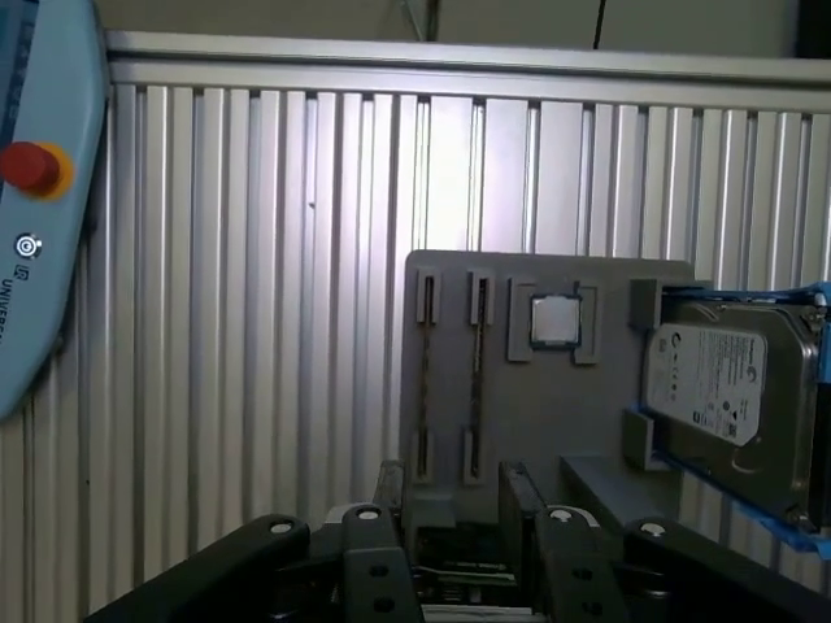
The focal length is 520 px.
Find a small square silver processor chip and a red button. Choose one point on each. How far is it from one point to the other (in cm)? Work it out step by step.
Small square silver processor chip: at (555, 321), depth ≈ 35.1 cm
Red button: at (27, 166), depth ≈ 31.1 cm
Difference in the image plane ≈ 34.6 cm
Depth difference = 35.1 - 31.1 = 4.0 cm
Straight-line distance = √(difference in the image plane² + depth difference²) = √(34.6² + 4.0²) = 34.8 cm
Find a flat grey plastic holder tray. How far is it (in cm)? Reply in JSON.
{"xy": [518, 417], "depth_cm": 36.5}
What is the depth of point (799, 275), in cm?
37.2
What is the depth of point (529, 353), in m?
0.355
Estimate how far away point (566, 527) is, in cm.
10.5
